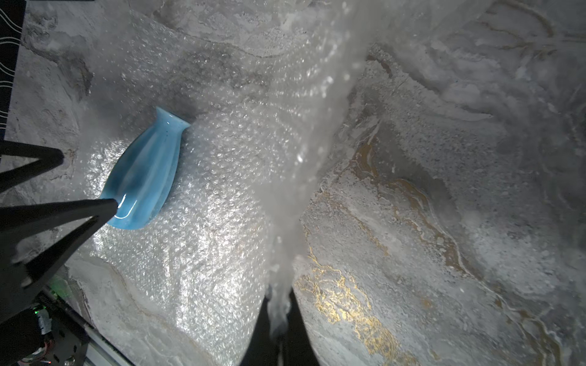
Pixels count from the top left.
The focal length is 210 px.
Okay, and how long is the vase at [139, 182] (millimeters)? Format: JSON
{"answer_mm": 135}
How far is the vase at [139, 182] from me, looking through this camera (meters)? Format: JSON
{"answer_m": 0.23}
